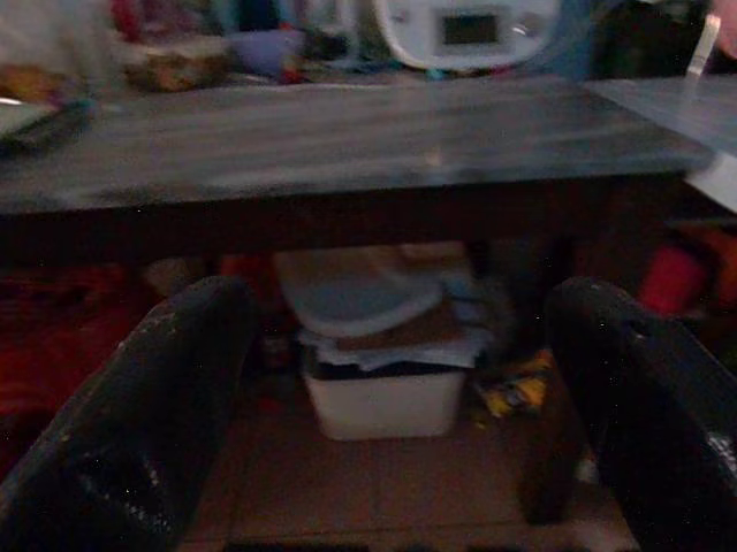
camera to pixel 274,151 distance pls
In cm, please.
45 cm.
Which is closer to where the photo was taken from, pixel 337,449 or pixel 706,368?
Pixel 706,368.
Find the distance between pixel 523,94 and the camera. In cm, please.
59 cm.
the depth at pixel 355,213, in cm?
41 cm.
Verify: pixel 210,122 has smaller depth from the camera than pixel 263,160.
No.
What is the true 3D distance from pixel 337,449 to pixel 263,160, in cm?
65 cm.
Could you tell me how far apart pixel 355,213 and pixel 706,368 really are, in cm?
36 cm.
